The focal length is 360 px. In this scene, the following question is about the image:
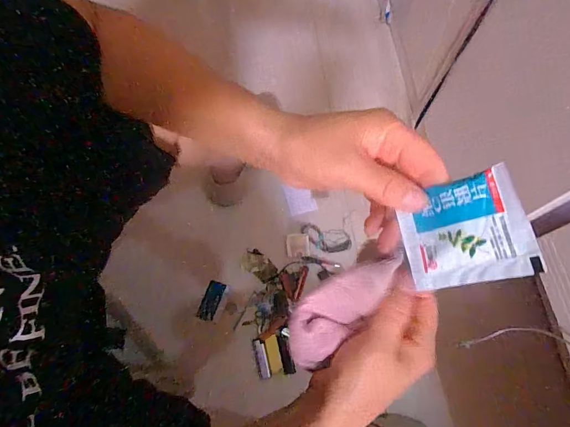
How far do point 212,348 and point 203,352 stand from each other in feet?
0.058

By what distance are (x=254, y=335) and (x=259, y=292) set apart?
0.299 feet

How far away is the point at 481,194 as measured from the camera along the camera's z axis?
0.711ft

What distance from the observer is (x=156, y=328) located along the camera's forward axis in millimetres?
763

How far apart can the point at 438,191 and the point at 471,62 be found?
0.560 m

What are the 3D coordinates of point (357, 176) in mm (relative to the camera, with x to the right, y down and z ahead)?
(46, -23, 232)

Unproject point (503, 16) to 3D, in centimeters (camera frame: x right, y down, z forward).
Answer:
(36.5, -32.8, 60.8)

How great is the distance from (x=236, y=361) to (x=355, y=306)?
567 mm

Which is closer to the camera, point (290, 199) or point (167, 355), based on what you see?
point (167, 355)

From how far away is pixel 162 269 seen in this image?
81.5cm

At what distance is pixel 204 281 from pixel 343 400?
61.9 centimetres

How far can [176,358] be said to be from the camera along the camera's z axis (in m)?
0.747

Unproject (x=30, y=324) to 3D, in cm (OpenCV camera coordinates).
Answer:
(-18.5, 8.1, 26.5)

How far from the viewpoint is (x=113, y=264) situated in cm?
79.4

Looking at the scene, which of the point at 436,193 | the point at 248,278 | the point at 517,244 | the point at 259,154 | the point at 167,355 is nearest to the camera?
the point at 517,244

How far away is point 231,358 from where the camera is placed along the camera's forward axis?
75.0cm

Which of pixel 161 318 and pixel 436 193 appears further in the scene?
pixel 161 318

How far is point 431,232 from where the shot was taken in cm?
23.6

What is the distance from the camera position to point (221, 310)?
793mm

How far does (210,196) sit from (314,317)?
0.661 meters

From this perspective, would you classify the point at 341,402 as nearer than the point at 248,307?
Yes

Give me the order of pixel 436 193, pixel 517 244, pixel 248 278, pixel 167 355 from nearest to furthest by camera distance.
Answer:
pixel 517 244, pixel 436 193, pixel 167 355, pixel 248 278

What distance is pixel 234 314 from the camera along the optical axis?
0.790 meters
